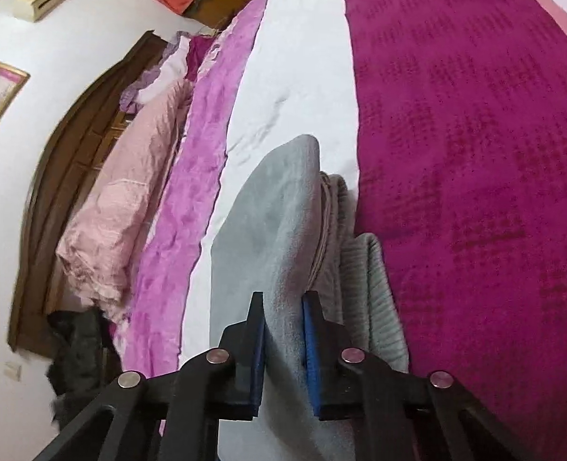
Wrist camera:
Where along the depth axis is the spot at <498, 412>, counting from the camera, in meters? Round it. 0.08 meters
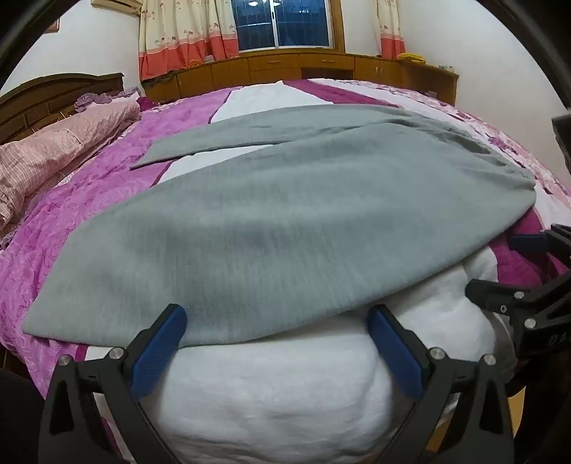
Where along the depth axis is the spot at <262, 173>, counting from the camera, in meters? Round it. 0.17 meters
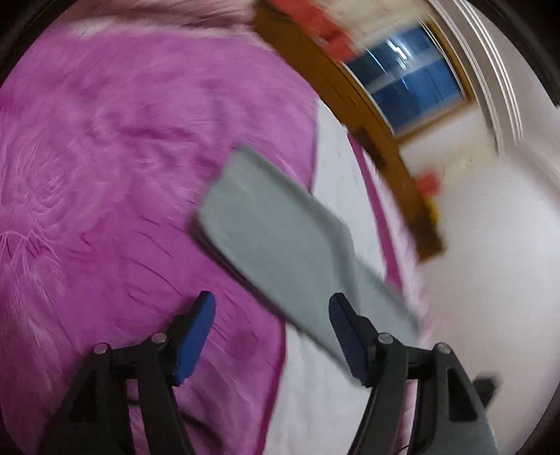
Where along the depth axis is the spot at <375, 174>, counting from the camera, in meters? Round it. 1.14 meters
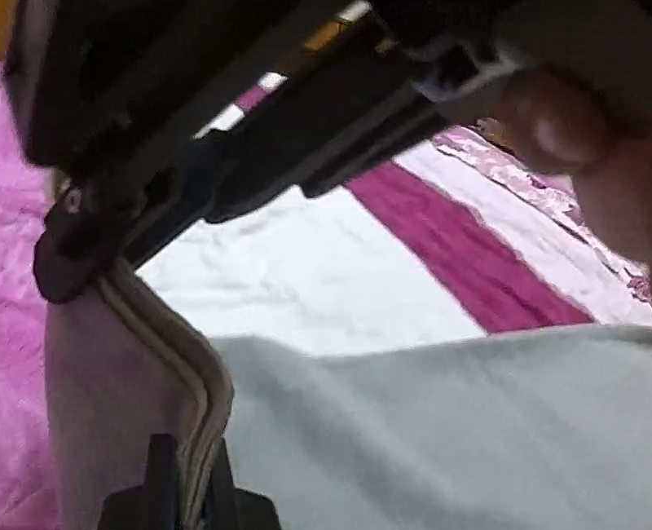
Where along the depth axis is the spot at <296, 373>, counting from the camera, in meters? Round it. 0.25 meters
